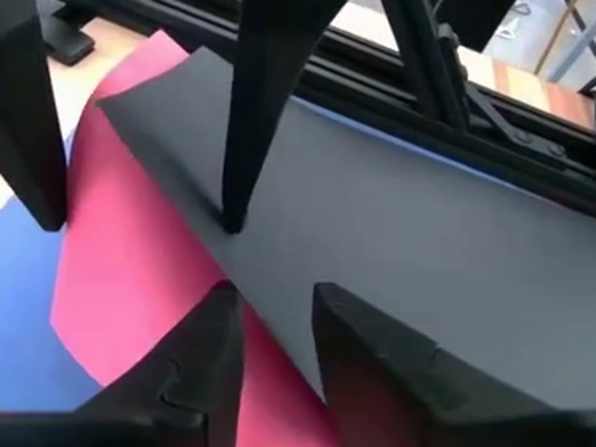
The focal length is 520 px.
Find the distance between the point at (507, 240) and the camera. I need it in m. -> 0.283 m.
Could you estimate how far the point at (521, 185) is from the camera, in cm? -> 32.3 cm.
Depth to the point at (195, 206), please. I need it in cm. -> 13.1 cm.
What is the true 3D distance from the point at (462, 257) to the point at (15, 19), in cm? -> 21.7 cm.
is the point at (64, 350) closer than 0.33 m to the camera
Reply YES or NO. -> YES.
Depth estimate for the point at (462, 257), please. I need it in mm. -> 261 mm.
